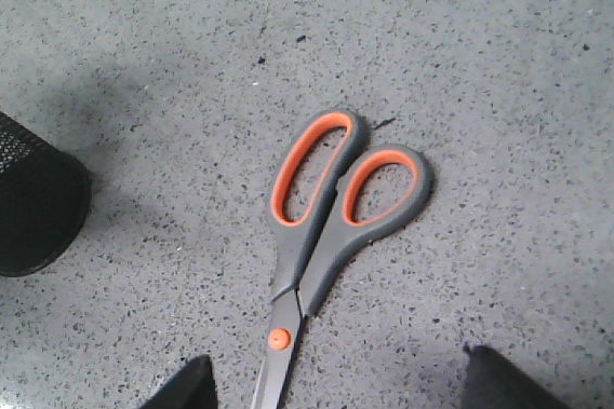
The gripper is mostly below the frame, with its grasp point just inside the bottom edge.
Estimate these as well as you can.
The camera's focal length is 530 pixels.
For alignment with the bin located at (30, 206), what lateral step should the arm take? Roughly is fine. left 17 cm
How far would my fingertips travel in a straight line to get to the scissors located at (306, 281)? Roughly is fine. about 13 cm
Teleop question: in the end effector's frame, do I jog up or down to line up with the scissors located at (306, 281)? down
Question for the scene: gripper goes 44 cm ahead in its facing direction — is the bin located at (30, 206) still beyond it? no
